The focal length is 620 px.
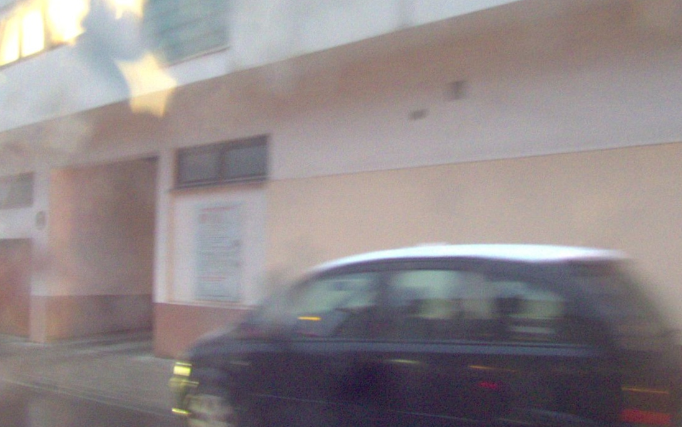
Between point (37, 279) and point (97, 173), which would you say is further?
point (97, 173)

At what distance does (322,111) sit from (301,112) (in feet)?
1.03

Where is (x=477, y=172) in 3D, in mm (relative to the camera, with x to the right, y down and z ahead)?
(1504, -437, 7304)

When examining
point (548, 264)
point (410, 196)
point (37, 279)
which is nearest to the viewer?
point (548, 264)

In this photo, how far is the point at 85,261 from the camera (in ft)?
41.6

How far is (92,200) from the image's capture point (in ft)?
42.3

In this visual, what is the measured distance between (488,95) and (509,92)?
8.9 inches

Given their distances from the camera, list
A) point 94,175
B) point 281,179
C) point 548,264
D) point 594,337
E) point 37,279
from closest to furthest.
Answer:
point 594,337 → point 548,264 → point 281,179 → point 37,279 → point 94,175

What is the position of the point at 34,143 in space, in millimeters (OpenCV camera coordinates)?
(-6482, -1452, 12521)

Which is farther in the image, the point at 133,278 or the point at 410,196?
the point at 133,278

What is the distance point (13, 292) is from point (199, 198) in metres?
6.40

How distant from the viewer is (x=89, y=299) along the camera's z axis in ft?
41.6

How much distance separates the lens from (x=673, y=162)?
6.27m

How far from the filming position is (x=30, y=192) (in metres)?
12.7

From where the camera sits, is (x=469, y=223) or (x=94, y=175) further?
(x=94, y=175)

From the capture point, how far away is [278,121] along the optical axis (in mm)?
8920

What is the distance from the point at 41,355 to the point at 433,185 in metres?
8.89

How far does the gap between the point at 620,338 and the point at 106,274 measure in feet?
38.5

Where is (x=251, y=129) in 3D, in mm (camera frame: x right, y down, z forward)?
(-1342, -1205, 9176)

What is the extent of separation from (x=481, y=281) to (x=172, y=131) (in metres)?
7.39

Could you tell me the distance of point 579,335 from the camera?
11.4ft

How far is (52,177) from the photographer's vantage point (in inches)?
478

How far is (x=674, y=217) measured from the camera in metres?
6.23
